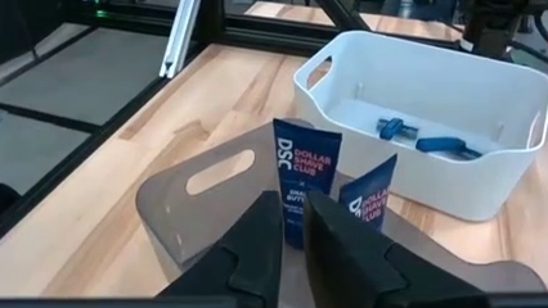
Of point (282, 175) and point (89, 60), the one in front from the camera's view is point (282, 175).
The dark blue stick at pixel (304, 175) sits 277 millimetres from the camera.
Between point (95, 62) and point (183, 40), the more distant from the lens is point (95, 62).
